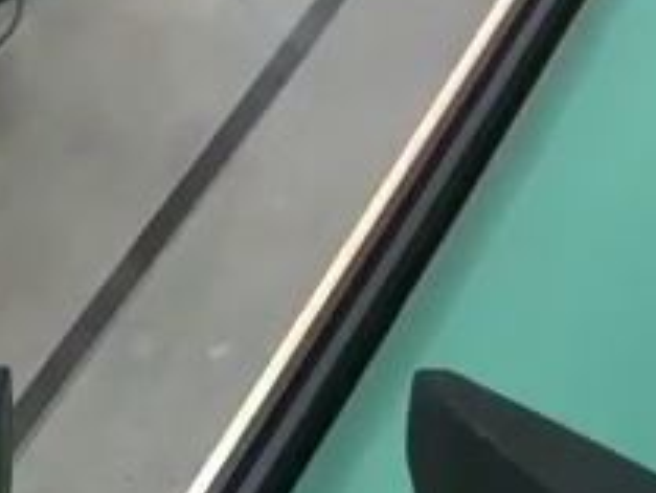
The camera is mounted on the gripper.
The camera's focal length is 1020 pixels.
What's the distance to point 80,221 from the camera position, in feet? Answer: 6.4 feet
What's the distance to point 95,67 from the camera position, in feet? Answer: 7.4 feet
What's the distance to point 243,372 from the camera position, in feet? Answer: 5.1 feet
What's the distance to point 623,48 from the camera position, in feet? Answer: 1.5 feet
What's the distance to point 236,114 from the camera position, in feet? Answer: 6.4 feet
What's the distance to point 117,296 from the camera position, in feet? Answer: 5.8 feet
